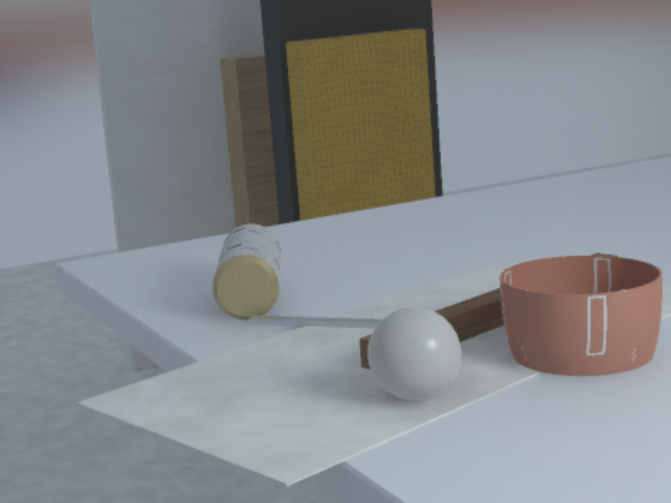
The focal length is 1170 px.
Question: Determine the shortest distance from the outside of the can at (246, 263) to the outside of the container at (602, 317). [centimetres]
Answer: 20.1 centimeters

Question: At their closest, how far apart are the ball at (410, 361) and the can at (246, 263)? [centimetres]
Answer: 19.7 centimeters

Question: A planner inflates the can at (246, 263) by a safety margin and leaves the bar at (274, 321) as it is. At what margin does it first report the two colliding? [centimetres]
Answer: 0.4 centimeters

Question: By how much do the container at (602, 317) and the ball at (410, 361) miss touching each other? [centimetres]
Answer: 5.2 centimeters

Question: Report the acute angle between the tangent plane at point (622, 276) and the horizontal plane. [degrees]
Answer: 89°

